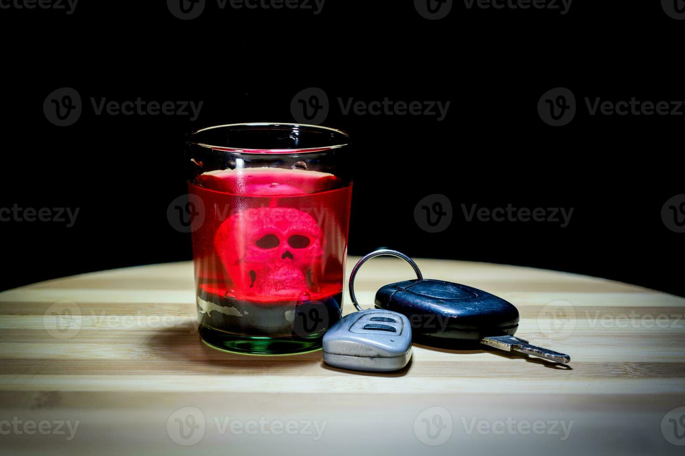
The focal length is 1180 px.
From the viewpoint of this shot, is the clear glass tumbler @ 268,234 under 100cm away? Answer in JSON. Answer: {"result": true}
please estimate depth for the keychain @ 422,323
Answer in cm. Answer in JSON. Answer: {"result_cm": 49.0}
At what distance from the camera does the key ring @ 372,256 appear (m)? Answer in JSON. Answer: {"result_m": 0.520}
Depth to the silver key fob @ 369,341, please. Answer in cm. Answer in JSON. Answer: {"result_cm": 45.9}
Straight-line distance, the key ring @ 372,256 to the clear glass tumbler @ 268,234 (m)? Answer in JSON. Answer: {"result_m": 0.069}
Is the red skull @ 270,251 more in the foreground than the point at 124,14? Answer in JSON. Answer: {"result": true}
